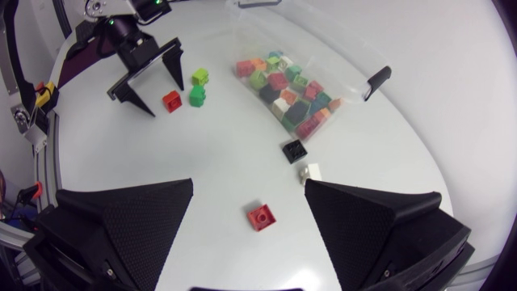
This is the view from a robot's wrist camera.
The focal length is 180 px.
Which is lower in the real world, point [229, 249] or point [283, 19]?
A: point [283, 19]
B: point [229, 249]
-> B
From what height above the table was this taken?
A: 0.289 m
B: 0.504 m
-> A
